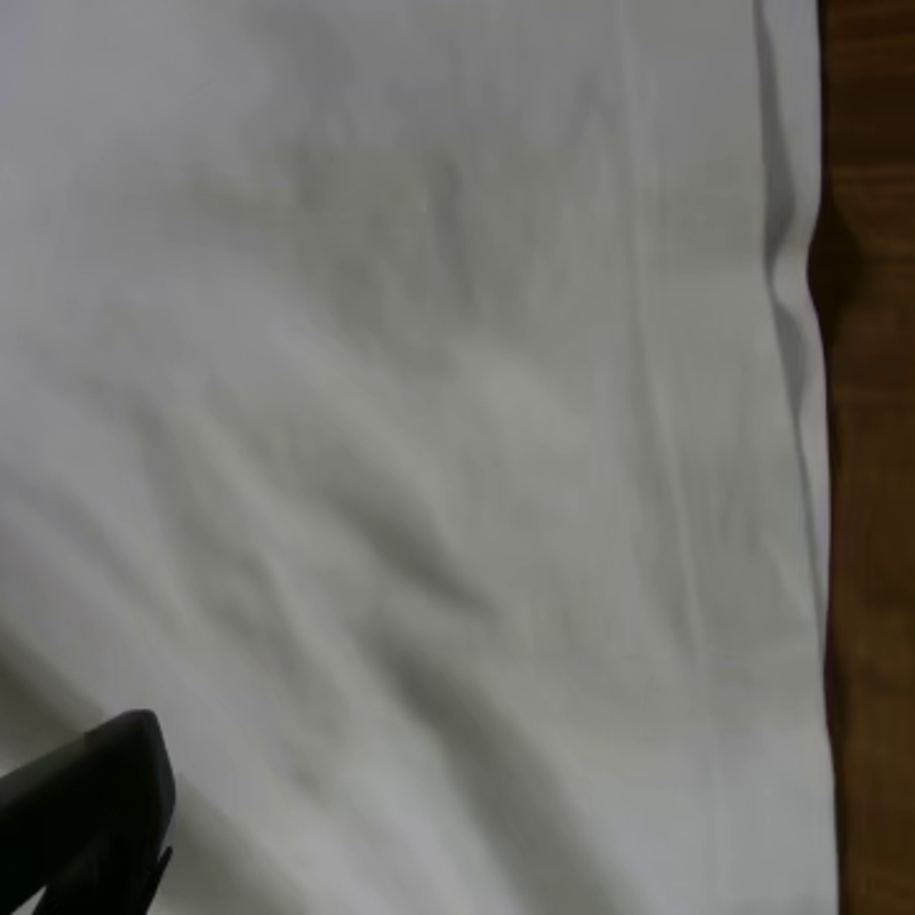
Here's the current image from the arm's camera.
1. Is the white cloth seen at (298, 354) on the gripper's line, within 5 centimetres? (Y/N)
N
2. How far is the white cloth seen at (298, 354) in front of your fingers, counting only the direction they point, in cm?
11.8
